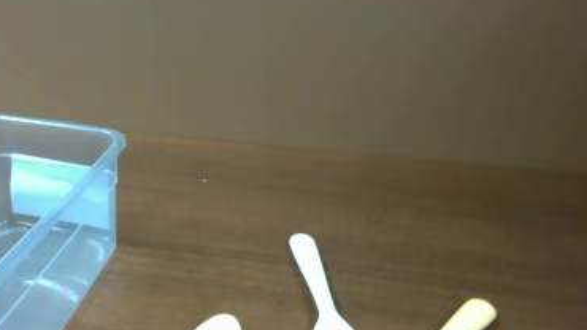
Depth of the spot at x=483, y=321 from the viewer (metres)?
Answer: Approx. 0.386 metres.
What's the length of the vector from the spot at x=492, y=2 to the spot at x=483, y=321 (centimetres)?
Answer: Approx. 34.0 centimetres.
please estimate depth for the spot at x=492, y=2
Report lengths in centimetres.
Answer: Approx. 56.6 centimetres.
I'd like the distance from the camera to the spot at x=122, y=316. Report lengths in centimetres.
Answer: Approx. 34.6 centimetres.
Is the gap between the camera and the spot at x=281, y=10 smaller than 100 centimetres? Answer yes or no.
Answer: Yes.
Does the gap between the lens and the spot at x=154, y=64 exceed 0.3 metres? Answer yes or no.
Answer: Yes.
